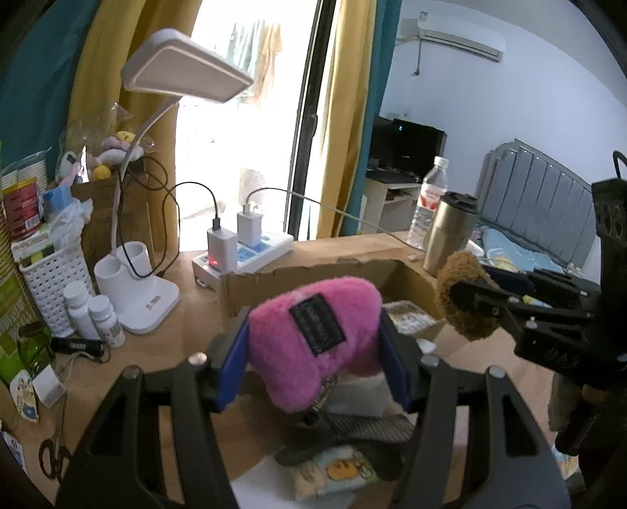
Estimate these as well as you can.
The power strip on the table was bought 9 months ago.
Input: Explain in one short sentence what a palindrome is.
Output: A palindrome is a word or phrase that reads the same forwards and backwards.
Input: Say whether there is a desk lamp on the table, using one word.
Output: Yes
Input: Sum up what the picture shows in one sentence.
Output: Two black grippers hold fuzzy objects over a cluttered table in a bedroom.
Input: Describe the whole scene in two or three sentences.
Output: A black gripper holds a fuzzy pink object above a cluttered wooden table, with a second gripper holding something brown and fluffy on the right. The table also has a desk lamp, a power strip, bottles and a cardboard box. Behind it are a bright glass door with yellow and teal curtains, a bed and a wall-mounted air conditioner.
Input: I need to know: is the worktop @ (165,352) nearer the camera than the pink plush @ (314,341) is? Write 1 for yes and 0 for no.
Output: 0
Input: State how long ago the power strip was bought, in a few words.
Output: 9 months ago
